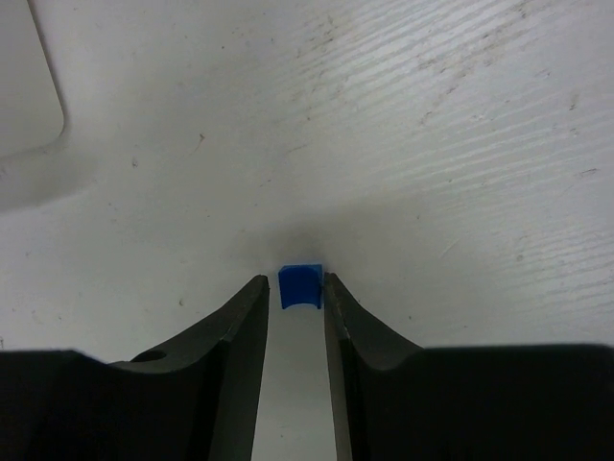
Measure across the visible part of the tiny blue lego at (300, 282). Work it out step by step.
Physical size ~ 1.5 cm
Edges: (300, 265), (300, 303)
Size in pixels = 303 - 265 = 38 px
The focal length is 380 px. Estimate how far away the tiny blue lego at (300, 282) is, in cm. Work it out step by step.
Depth = focal length * physical size / size in pixels = 380 * 1.5 / 38 = 15.0 cm
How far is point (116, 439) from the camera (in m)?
0.041
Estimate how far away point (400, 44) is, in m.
0.131
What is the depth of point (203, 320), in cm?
9.7
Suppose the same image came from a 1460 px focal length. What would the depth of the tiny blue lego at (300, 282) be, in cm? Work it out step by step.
Depth = focal length * physical size / size in pixels = 1460 * 1.5 / 38 = 57.6 cm
